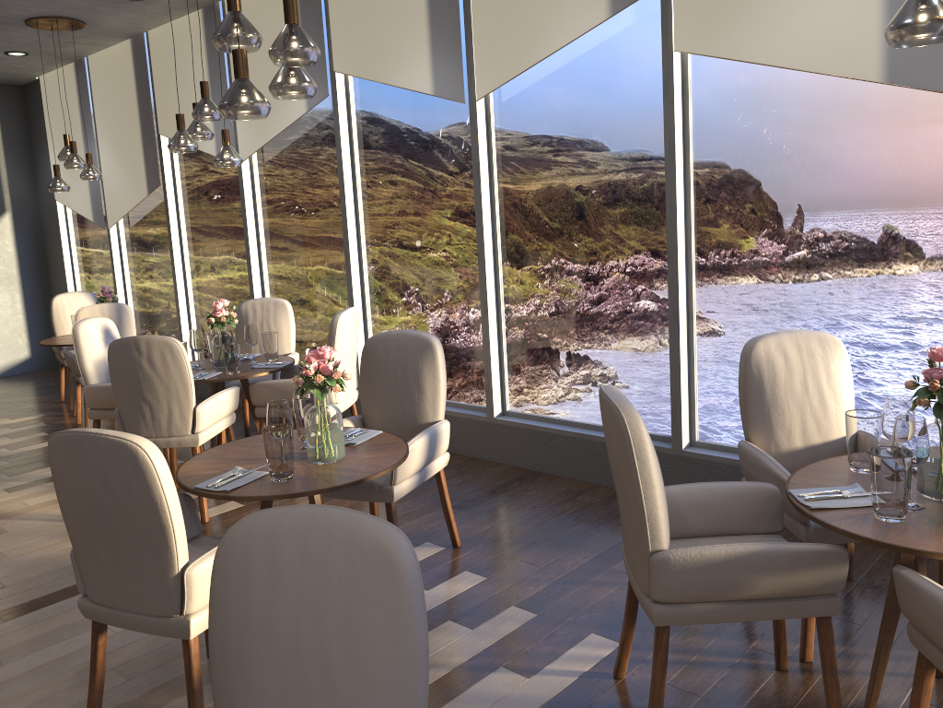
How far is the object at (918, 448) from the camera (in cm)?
217.8
